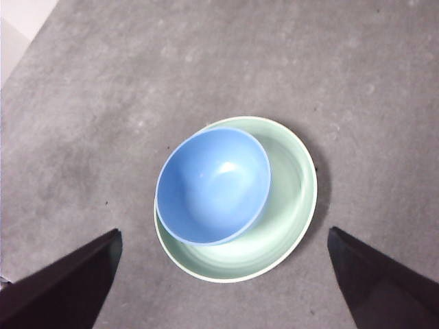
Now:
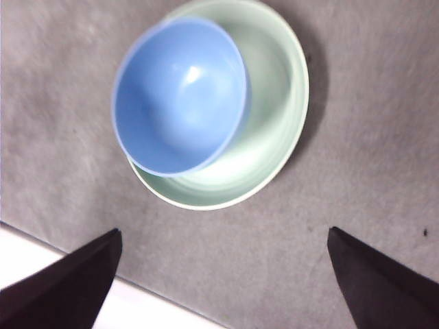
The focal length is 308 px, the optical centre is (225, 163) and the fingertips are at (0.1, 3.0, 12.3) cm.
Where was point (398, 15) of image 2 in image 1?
[384, 146]
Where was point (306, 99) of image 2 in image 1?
[314, 198]
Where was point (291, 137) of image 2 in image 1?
[300, 227]
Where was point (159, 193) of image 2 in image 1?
[178, 262]
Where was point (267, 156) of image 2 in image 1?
[278, 242]
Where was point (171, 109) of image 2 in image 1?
[202, 192]
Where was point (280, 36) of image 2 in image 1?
[295, 150]
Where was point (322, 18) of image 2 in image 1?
[327, 141]
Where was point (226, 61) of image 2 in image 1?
[254, 162]
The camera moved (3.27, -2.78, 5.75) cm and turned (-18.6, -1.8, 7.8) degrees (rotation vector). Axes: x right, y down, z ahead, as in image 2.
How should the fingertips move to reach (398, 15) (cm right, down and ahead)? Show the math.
Match in image 1: (384, 146)
Lens distortion: small
With the camera's turn undone = (384, 146) rotated by (18.6, 1.8, -7.8) degrees = (400, 14)
Parallax in x = 400 - 398 = 2 px, too small to triangulate
Estimated depth ~ 24.4 cm
Right of the camera = (x - centre x) * depth / focal length = (398 - 225) * 24.4 / 308 = 13.7 cm
Down from the camera = (y - centre y) * depth / focal length = (15 - 163) * 24.4 / 308 = -11.7 cm
Offset = (right, down, depth) - fingertips = (13.7, -11.7, 24.4) - (0.1, 3.0, 12.3) = (13.6, -14.7, 12.1) cm
Between the fingers? no
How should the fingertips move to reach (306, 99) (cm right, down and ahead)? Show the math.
Match in image 1: (314, 198)
Lens distortion: small
With the camera's turn undone = (314, 198) rotated by (18.6, 1.8, -7.8) degrees = (324, 83)
Parallax in x = 324 - 306 = 18 px
Pixels from centre = 324 - 225 = 99 px
Depth = (focal length * move right - pixels from centre * move ahead) / parallax = (308 * 3.27 - 99 * 5.75) / 18 = (1007.16 - 569.25) / 18 = 437.91 / 18 = 24.3 cm
Right of the camera = (x - centre x) * depth / focal length = (306 - 225) * 24.3 / 308 = 6.4 cm
Down from the camera = (y - centre y) * depth / focal length = (99 - 163) * 24.3 / 308 = -5.0 cm
Offset = (right, down, depth) - fingertips = (6.4, -5.0, 24.3) - (0.1, 3.0, 12.3) = (6.3, -8.0, 12.0) cm
Between the fingers? no
